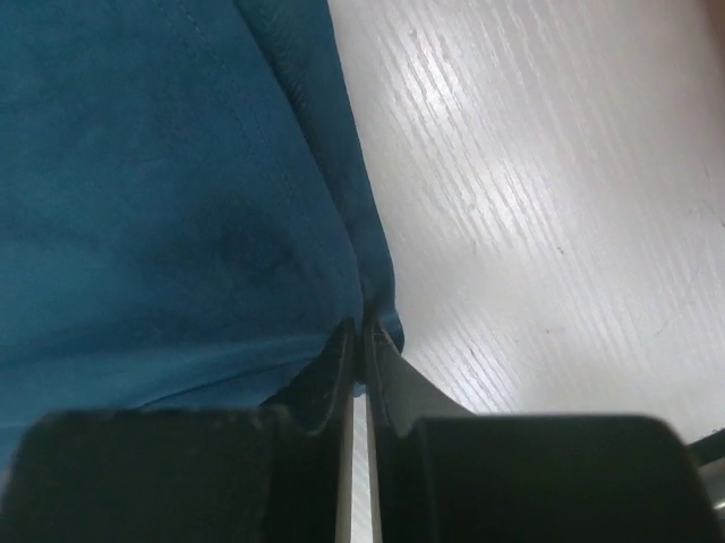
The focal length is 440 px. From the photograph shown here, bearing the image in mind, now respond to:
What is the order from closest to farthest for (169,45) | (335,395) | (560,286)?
(335,395) → (169,45) → (560,286)

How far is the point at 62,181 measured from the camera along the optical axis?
13.3 cm

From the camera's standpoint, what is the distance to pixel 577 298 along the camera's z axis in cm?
15.3

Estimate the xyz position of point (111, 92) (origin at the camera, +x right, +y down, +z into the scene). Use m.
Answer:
(-0.071, -0.051, 0.124)

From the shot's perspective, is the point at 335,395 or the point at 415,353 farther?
the point at 415,353

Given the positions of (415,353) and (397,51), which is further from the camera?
(415,353)

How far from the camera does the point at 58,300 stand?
5.67 inches

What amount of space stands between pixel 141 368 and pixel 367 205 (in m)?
0.10

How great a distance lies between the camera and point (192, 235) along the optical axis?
5.51 inches

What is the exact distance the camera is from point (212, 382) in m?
0.16

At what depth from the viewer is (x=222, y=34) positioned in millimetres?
120

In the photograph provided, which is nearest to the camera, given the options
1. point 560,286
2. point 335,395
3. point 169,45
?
point 335,395

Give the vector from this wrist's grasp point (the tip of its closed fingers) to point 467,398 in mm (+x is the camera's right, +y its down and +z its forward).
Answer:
(41, 31, 17)

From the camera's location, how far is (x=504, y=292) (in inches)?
5.96

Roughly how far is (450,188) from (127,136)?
9.8 centimetres

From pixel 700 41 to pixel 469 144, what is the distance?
0.07m

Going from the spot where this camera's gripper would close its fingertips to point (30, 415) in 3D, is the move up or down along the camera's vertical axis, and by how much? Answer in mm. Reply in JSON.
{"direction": "down", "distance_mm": 36}

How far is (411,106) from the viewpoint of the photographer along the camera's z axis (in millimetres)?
130

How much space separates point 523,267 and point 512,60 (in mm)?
64

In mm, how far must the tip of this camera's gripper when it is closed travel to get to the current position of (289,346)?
26

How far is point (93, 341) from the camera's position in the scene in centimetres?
14.9

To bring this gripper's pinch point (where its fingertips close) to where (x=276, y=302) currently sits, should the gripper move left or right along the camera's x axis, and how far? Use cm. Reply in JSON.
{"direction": "left", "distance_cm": 2.7}

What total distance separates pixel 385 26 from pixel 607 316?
0.12 meters

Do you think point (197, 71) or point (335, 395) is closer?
point (335, 395)

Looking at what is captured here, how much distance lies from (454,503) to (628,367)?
0.17 m

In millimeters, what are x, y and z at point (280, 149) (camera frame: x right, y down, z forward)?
(-25, -36, 132)

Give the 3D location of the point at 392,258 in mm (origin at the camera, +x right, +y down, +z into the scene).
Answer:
(10, -4, 146)
